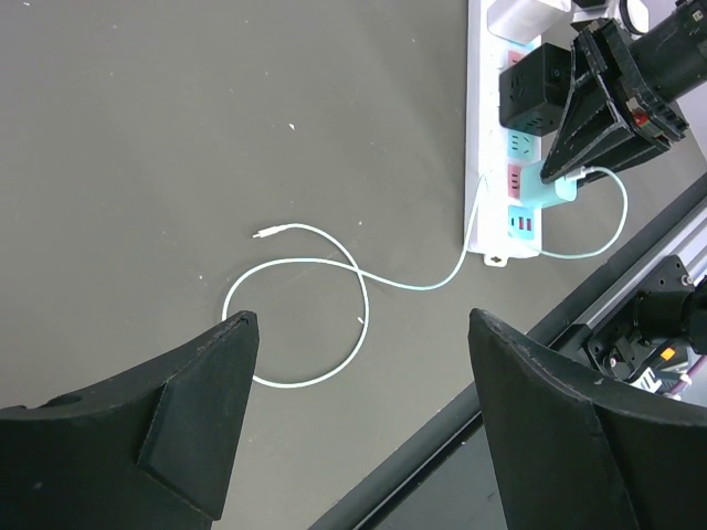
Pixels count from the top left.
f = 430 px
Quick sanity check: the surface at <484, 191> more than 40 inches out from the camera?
no
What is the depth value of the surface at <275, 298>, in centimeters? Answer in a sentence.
The surface at <275, 298> has a depth from the camera of 37 centimeters.
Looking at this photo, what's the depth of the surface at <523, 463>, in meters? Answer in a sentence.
Measured from the camera, the surface at <523, 463> is 0.10 meters away.
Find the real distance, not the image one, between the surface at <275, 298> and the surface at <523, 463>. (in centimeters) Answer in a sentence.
The actual distance between the surface at <275, 298> and the surface at <523, 463> is close to 29 centimeters.
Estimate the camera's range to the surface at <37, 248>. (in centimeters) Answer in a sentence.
The camera is separated from the surface at <37, 248> by 31 centimeters.
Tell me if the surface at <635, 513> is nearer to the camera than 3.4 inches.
yes
